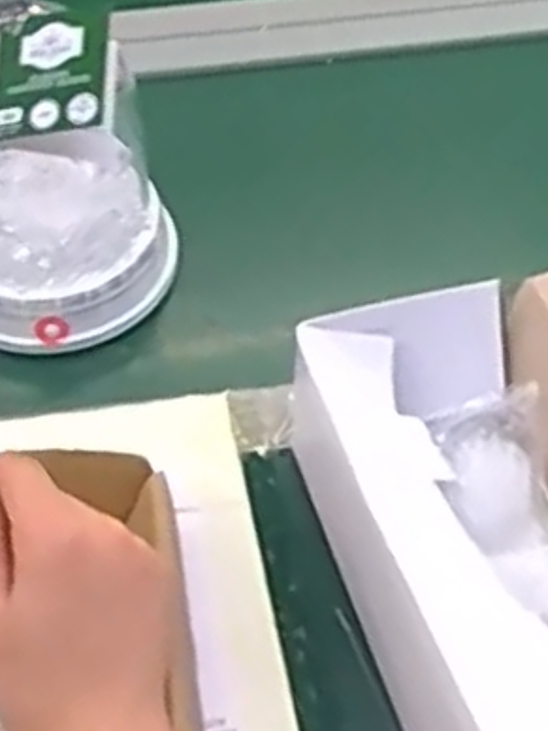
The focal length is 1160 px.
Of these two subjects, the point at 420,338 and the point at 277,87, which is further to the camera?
the point at 277,87

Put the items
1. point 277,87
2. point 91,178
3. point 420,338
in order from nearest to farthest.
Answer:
point 420,338, point 91,178, point 277,87

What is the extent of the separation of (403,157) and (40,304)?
18.65 inches

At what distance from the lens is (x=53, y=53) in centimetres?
57.0

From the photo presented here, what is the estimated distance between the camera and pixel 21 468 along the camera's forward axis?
0.494 m

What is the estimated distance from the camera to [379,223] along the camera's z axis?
1.094m

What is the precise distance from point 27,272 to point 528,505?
0.304 meters

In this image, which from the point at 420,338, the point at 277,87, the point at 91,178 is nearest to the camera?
the point at 420,338

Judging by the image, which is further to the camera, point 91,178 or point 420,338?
point 91,178

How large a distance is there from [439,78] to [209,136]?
19.9 cm

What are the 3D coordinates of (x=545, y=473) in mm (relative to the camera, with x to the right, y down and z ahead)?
(126, 49, 570)

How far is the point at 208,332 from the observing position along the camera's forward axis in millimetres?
1113

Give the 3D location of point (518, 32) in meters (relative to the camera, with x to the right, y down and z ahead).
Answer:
(0.200, -0.272, 0.951)

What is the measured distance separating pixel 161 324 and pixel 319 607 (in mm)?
545

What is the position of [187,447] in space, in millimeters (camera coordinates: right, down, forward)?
(-48, 44, 638)

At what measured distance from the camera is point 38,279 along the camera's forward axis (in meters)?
0.668

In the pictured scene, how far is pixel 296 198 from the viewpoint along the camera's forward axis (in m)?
1.051

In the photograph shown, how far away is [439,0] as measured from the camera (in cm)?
93.3

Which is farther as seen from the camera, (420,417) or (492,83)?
(492,83)

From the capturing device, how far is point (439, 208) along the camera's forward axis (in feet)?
3.585

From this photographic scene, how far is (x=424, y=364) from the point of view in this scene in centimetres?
58.9

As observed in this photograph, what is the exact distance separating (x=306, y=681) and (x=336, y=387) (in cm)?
13.9

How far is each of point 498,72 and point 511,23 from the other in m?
0.050
